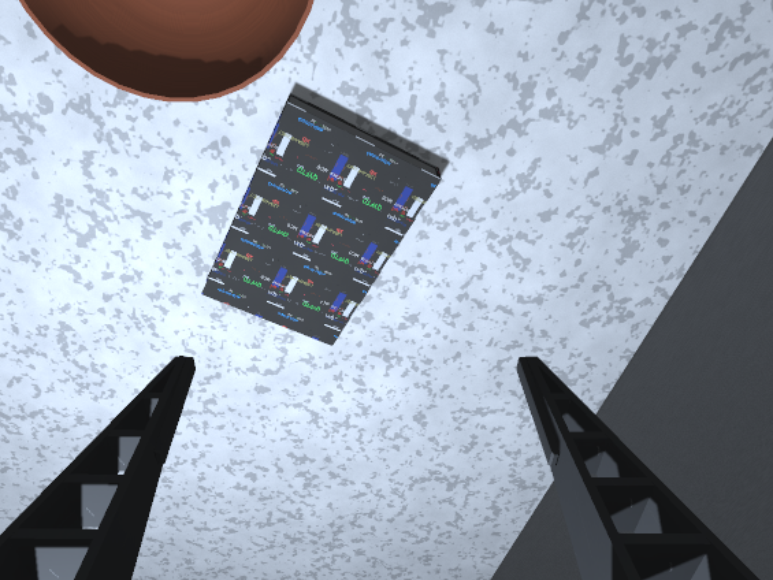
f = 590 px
gripper has to go right for the book? True or false?
Answer: False.
Would a 40 centimetres advance of the TCP along its approach vector fall short of the book? True or false?
Answer: False.
Is the gripper to the left of the spot at pixel (108,211) in the image? True or false?
Answer: False.
Forward distance along the gripper's axis, fingertips to the spot at pixel (556,266), in cm? Leave out the unit.
Answer: 35
how far left or right do the fingers have to go to be in line with the spot at pixel (516,197)
(Unit: cm)
Answer: 14 to the right
Is the spot at pixel (556,266) leftward or rightward of the gripper?
Answer: right
